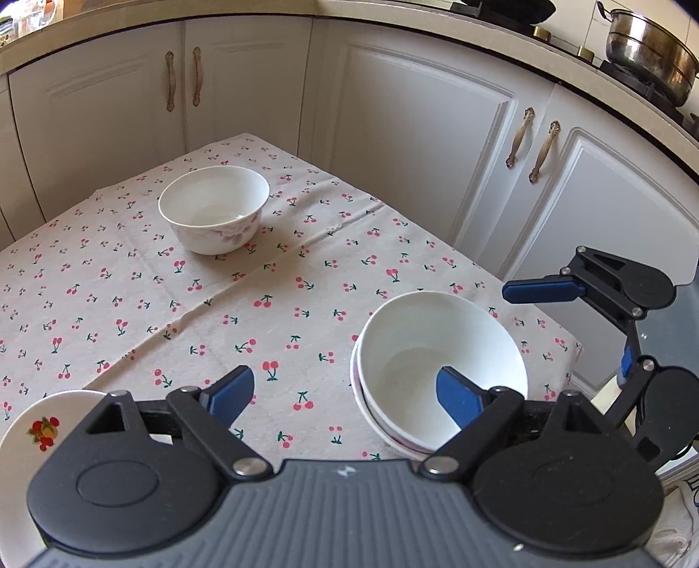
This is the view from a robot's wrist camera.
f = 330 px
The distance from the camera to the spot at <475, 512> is 1.7 inches.
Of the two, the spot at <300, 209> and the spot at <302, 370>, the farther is the spot at <300, 209>.
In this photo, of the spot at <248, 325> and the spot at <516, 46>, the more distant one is the spot at <516, 46>.
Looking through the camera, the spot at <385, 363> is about 8.1 inches away.
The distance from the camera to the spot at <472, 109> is 22.3 inches.
